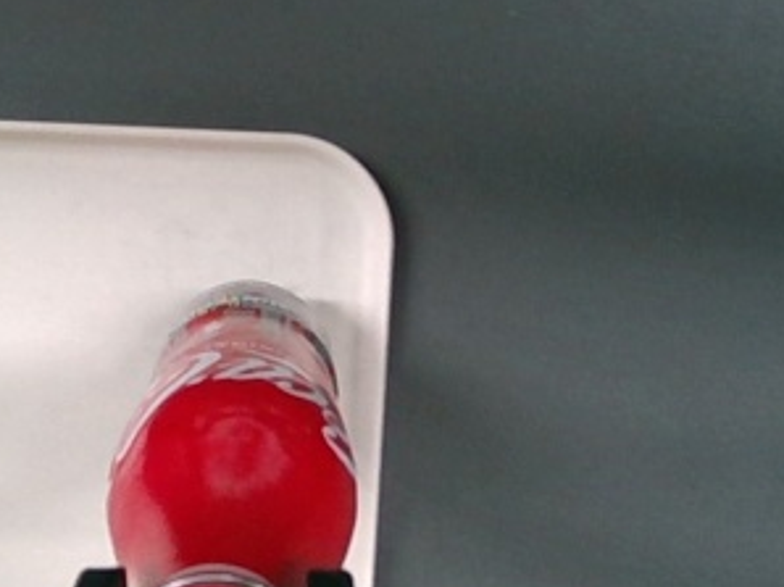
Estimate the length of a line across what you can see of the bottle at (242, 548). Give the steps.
Real span ≈ 4.2 cm
Edge pixels: (114, 548), (345, 548)
Span in the image = 345 − 114 = 231 px
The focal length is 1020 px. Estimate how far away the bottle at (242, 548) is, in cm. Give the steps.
Depth = focal length × real span / span in the image = 1020 × 4.2 / 231 = 18.5 cm
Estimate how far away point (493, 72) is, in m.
0.333
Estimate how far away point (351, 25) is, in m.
0.334
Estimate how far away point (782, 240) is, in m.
0.331
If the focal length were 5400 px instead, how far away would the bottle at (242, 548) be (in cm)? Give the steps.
Depth = focal length × real span / span in the image = 5400 × 4.2 / 231 = 98.2 cm
